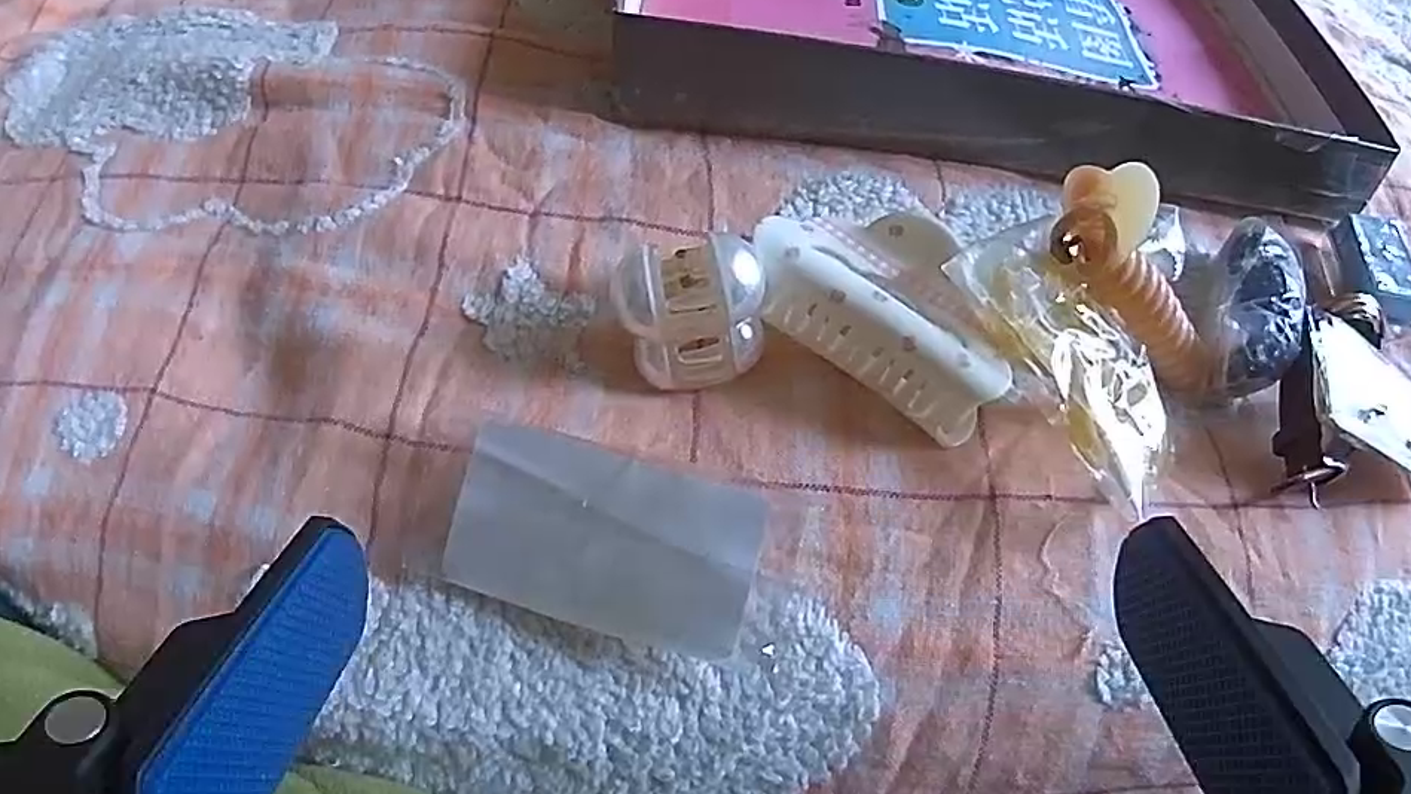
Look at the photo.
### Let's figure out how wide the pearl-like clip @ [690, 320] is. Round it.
Best guess: 0.03 m.

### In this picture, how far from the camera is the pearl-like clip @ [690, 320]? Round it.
It's 0.22 m away.

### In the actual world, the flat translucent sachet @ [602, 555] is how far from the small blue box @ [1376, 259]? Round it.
0.29 m

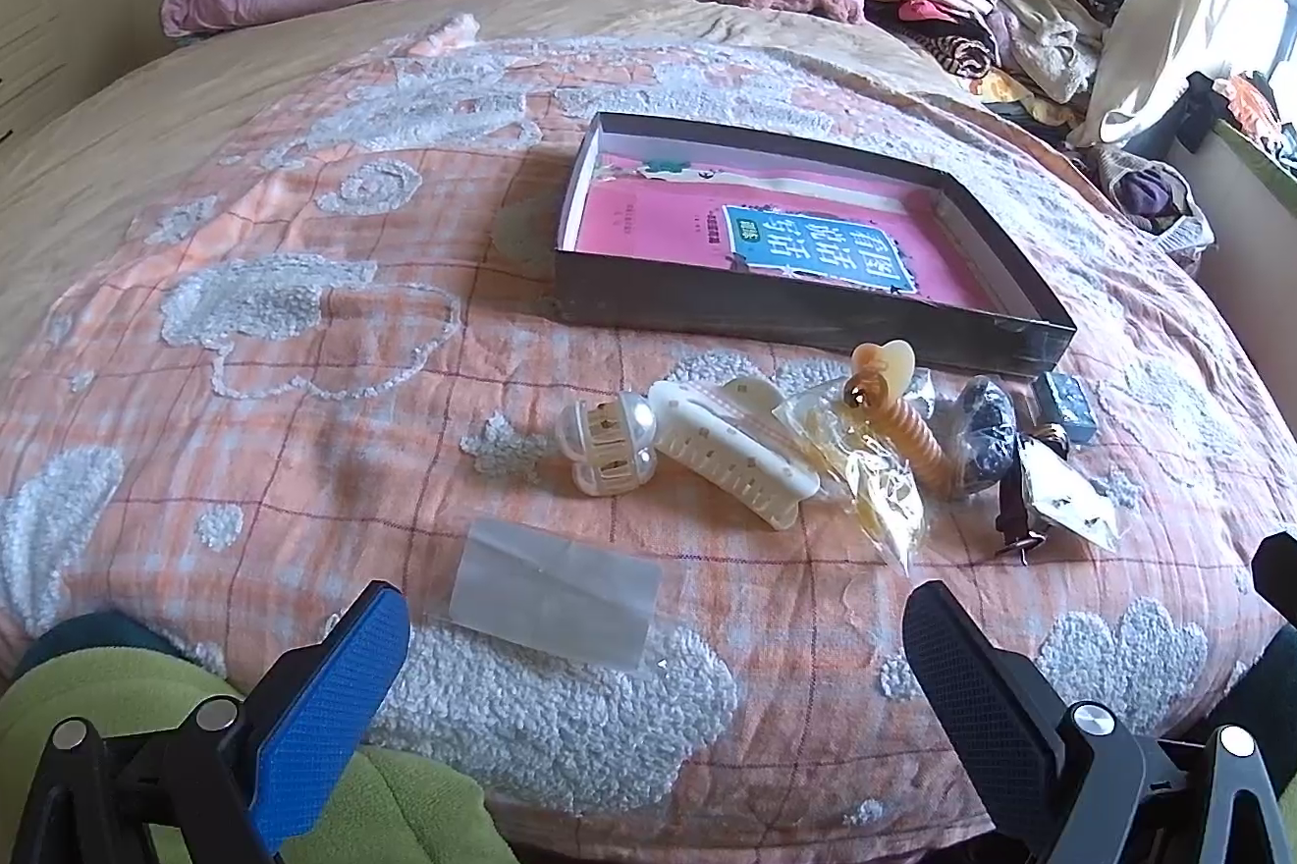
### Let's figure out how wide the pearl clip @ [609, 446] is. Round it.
Best guess: 0.03 m.

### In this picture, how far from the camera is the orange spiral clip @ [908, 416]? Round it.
It's 0.25 m away.

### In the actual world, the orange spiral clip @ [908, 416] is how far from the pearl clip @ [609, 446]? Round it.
0.13 m

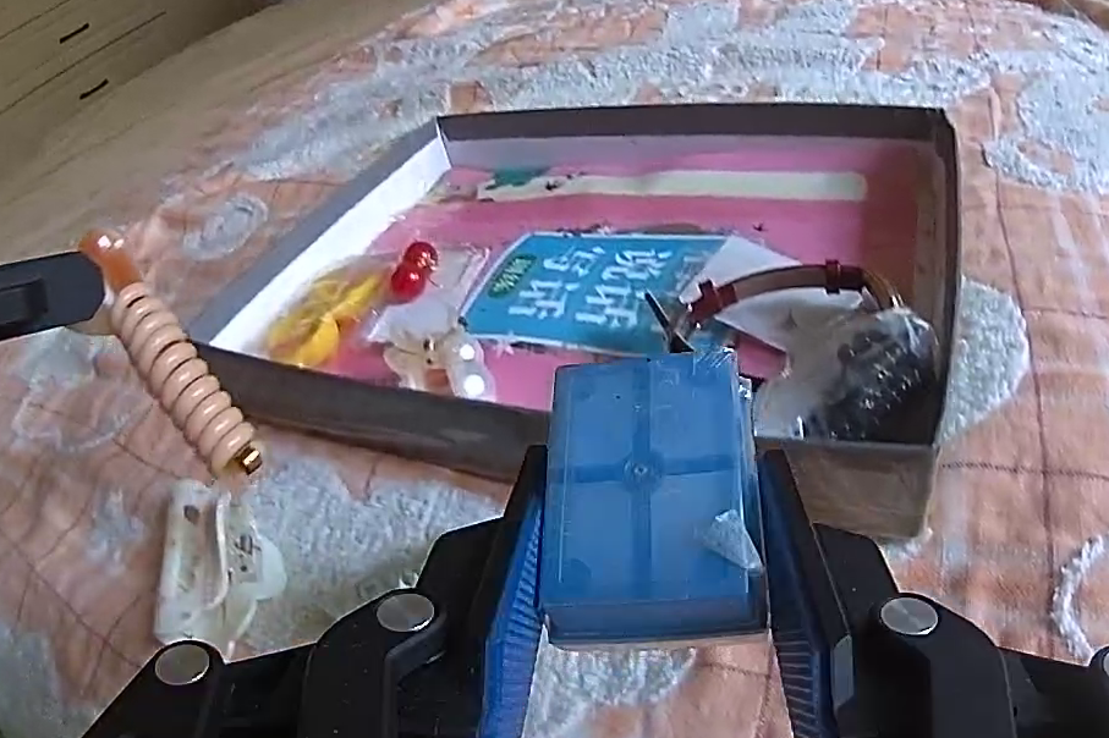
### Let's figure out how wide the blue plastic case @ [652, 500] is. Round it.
Best guess: 0.03 m.

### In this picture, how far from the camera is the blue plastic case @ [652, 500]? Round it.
It's 0.10 m away.

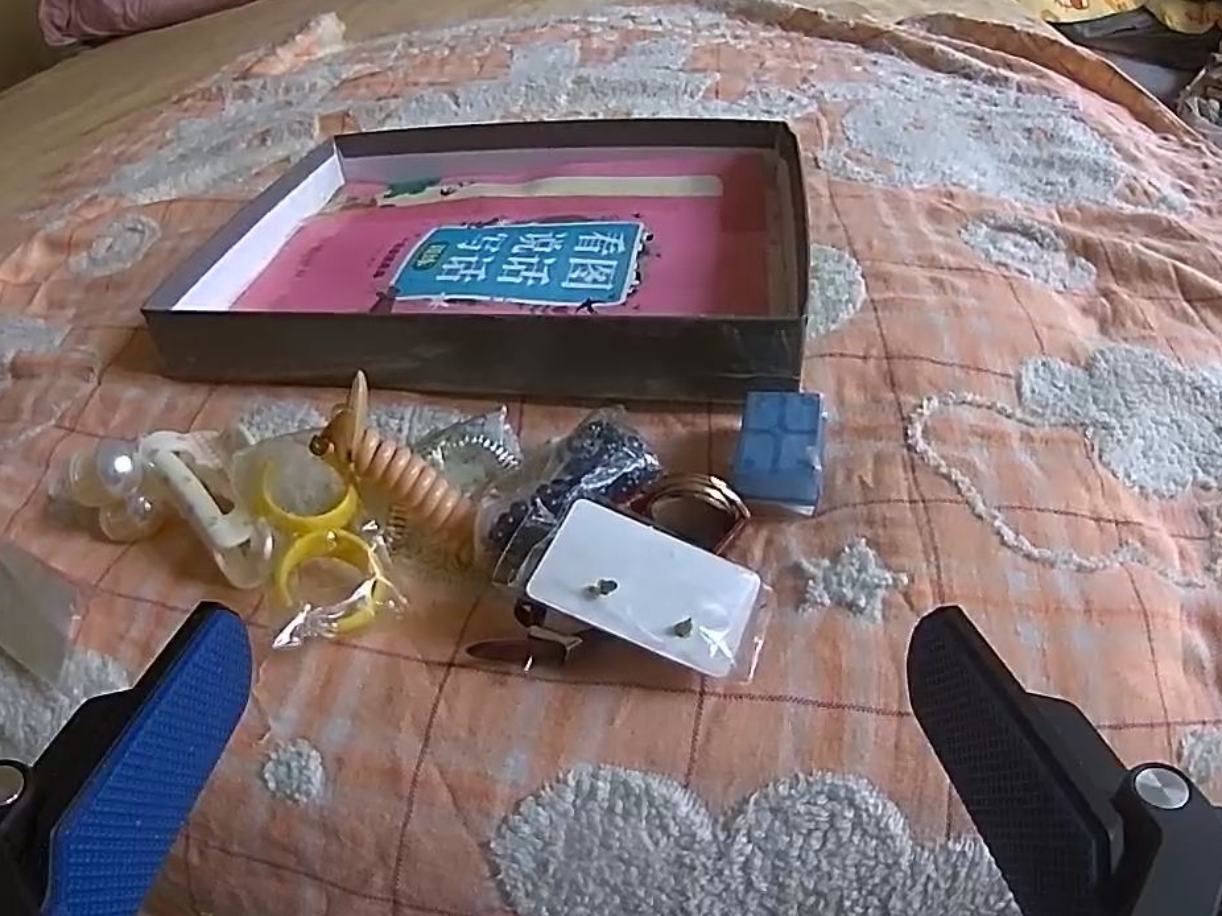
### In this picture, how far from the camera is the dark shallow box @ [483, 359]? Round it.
It's 0.33 m away.

